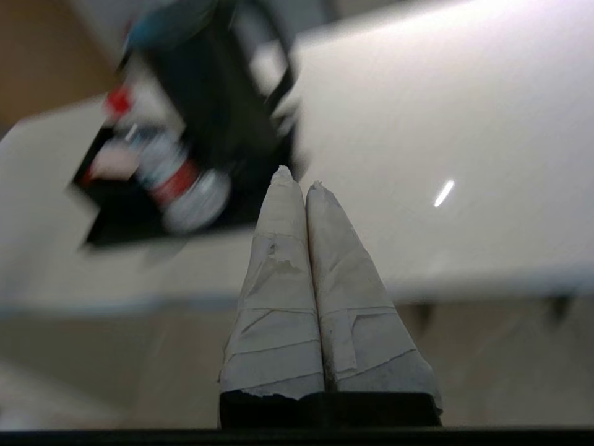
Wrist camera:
Please tell me the depth of the spot at pixel (490,227) as seen from the camera.
43.7 centimeters
What is the direct line distance between the spot at pixel (429,174) and the spot at pixel (239,88)?
26.0 centimeters
What's the depth of the spot at pixel (429,174) in this frame?
51.2 centimeters
I want to know how far the spot at pixel (411,233) is from the camera.
46.2 centimeters
Tell me if the spot at pixel (221,35) is farther away than the spot at pixel (202,391).
no
Between the spot at pixel (10,227) and the spot at pixel (239,88), what's closest to the camera?
the spot at pixel (239,88)
Please determine how far apart the spot at pixel (221,35) and the spot at pixel (490,227) are.
36.5 centimeters
Between the spot at pixel (411,233) and the spot at pixel (202,391), how far is it?
113.8 centimeters
